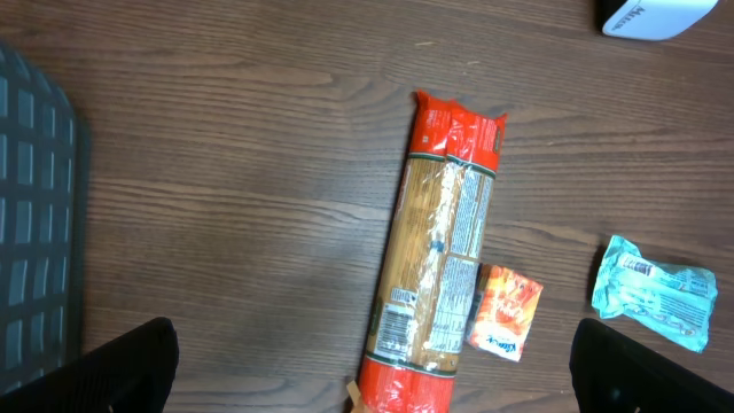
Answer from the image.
Identify the barcode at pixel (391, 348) and give its position relative to the camera as x, y, z in inches, using the axes x right, y down, z forward.
Answer: 0.7, 4.7, 12.4
how far is the grey grid from the camera along each axis (x right, y down, z forward)? give three numbers in inches.
Answer: -8.9, -2.5, 9.9
Compute the position of the packet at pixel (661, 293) relative to the camera in inches. Axis convention: x right, y down, z forward.
Answer: 11.1, 3.2, 14.1
